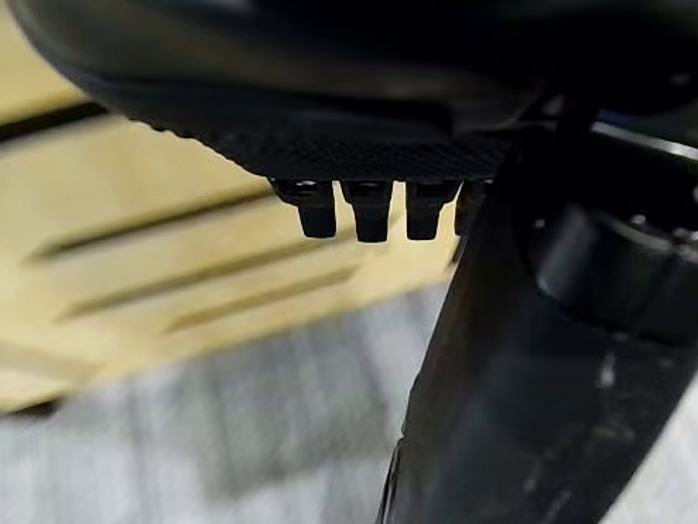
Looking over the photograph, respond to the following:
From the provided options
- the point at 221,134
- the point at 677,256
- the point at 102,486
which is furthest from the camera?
the point at 102,486

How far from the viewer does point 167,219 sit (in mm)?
269

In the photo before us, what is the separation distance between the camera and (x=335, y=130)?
66 millimetres

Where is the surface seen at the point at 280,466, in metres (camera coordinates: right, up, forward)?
(-0.090, -0.273, 0.566)

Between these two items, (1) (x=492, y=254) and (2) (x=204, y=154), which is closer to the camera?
(1) (x=492, y=254)

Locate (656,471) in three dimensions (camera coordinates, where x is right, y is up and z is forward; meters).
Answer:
(0.406, -0.276, 0.506)

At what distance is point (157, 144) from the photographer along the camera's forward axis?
0.212 m

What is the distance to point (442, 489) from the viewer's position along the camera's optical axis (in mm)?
68

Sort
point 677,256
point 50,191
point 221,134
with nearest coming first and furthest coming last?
point 677,256, point 221,134, point 50,191

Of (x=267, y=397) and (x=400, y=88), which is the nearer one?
(x=400, y=88)

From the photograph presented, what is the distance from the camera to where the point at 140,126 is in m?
0.200

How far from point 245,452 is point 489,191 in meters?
0.604

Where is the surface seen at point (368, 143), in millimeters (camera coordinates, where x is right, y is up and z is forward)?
(3, 19, 71)

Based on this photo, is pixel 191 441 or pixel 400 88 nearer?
pixel 400 88

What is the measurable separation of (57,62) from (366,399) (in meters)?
0.570

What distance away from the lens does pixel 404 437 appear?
7.8 cm

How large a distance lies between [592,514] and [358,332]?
0.570m

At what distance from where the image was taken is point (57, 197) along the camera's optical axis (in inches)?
8.96

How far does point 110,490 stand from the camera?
1.892 ft

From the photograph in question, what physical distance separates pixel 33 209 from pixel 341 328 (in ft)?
1.446

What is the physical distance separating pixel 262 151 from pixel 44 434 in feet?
2.322

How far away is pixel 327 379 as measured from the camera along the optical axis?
1.981ft

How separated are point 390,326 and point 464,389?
1.867ft
